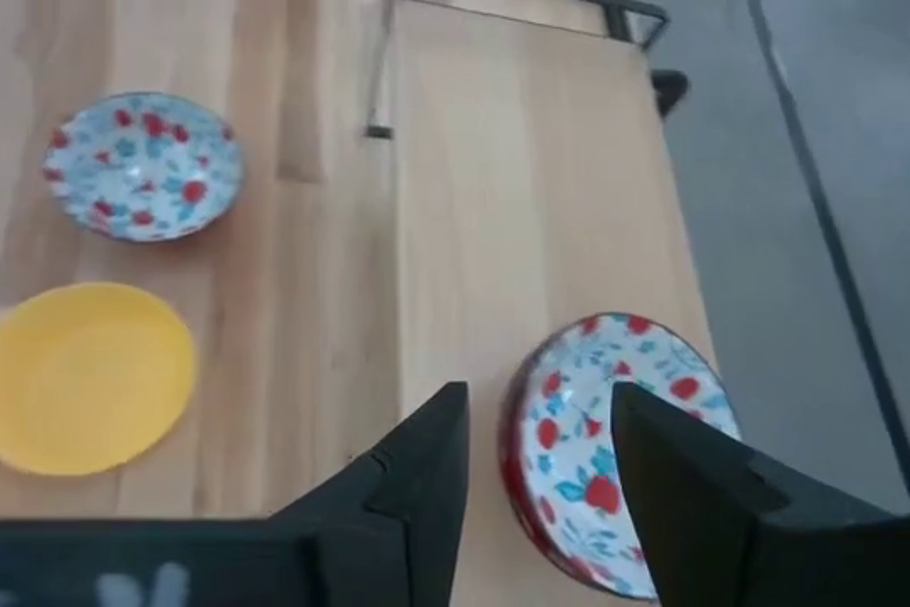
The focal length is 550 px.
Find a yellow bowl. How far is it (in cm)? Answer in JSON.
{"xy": [80, 368], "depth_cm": 36.9}
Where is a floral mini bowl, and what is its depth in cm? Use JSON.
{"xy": [144, 157], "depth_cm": 41.6}
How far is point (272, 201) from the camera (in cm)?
45.4
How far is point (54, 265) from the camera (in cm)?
38.9
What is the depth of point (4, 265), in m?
0.379
